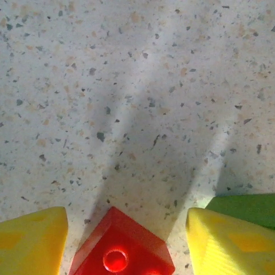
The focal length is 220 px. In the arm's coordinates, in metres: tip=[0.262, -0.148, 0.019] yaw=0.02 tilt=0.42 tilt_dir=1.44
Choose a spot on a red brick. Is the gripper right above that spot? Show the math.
Red brick: pixel (120, 252)
Going straight down, the gripper lands at: (126, 219)
Error right in the image ≈ -0.003 m
Error up in the image ≈ -0.009 m
Image right, in the arm's axes = (cos(yaw), sin(yaw)) = (cos(0.02), sin(0.02)) = (1.000, 0.020)
Image up, in the arm's axes = (-sin(yaw), cos(yaw)) = (-0.020, 1.000)
Move = error right * image right + error up * image up = -0.003 * (1.000, 0.020) + (-0.009) * (-0.020, 1.000) = (-0.003, -0.009) m
Target = tip + move = (0.262, -0.148) + (-0.003, -0.009) = (0.259, -0.157) m
Distance to move = sqrt((-0.003)^2 + (-0.009)^2) = 0.009 m
Lined up (within 0.02 m)? 0.009 < 0.02, so yes
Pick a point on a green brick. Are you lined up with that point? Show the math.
Green brick: pixel (260, 208)
Going straight down, the gripper lands at: (126, 219)
Error right in the image ≈ 0.048 m
Error up in the image ≈ 0.008 m
Image right, in the arm's axes = (cos(yaw), sin(yaw)) = (cos(0.02), sin(0.02)) = (1.000, 0.020)
Image up, in the arm's axes = (-sin(yaw), cos(yaw)) = (-0.020, 1.000)
Move = error right * image right + error up * image up = 0.048 * (1.000, 0.020) + 0.008 * (-0.020, 1.000) = (0.048, 0.009) m
Target = tip + move = (0.262, -0.148) + (0.048, 0.009) = (0.310, -0.139) m
Distance to move = sqrt(0.048^2 + 0.009^2) = 0.049 m
Lined up (within 0.02 m)? 0.049 >= 0.02, so no
